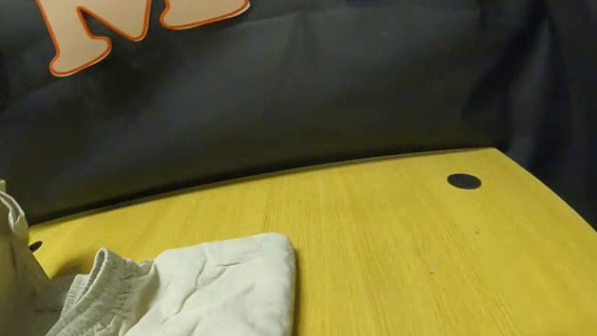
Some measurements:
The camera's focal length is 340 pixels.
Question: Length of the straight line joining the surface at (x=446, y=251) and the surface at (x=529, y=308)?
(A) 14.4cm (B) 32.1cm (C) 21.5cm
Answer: (A)

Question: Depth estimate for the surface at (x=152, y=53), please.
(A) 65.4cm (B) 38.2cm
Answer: (A)

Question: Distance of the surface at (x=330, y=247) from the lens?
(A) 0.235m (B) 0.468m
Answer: (B)

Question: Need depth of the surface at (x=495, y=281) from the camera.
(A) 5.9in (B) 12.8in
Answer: (B)

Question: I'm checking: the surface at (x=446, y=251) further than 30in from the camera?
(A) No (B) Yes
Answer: (A)

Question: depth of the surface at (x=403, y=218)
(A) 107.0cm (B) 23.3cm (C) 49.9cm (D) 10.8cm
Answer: (C)

